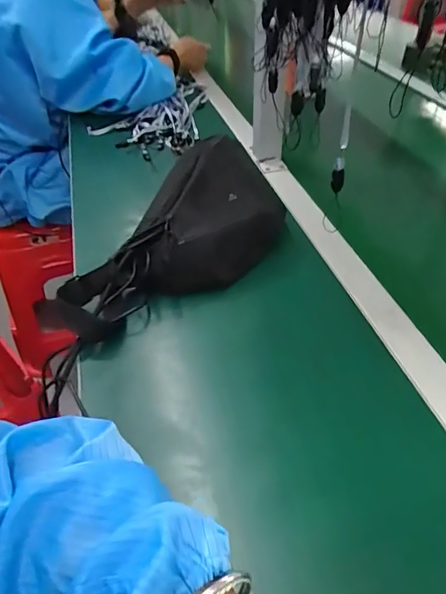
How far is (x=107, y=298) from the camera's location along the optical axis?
470 mm

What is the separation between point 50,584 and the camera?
248 millimetres

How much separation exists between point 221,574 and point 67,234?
1.005 m

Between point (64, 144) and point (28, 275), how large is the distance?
403 millimetres

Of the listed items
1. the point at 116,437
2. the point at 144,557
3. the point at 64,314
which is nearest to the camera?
the point at 144,557

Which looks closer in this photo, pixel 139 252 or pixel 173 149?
pixel 139 252

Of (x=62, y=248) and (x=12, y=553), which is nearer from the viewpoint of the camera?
(x=12, y=553)

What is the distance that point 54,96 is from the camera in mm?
933

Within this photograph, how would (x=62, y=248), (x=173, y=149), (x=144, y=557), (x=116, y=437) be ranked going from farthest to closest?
1. (x=62, y=248)
2. (x=173, y=149)
3. (x=116, y=437)
4. (x=144, y=557)

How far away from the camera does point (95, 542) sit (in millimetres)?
247

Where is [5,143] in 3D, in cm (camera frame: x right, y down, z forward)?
(-47.5, -33.6, 98.7)

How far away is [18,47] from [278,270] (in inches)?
31.62

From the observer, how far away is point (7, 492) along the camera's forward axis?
257 millimetres

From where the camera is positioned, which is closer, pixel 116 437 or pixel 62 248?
pixel 116 437

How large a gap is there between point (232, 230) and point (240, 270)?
4.9 cm

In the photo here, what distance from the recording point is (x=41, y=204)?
41.61 inches

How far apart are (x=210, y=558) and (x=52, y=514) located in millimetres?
93

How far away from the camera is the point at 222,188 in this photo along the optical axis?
530 millimetres

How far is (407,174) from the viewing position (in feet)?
3.845

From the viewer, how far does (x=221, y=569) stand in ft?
0.806

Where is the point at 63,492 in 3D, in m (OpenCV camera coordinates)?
(-0.091, 0.111, 0.255)

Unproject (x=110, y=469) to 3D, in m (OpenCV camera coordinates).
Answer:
(-0.068, 0.103, 0.269)

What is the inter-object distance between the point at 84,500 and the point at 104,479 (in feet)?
0.050
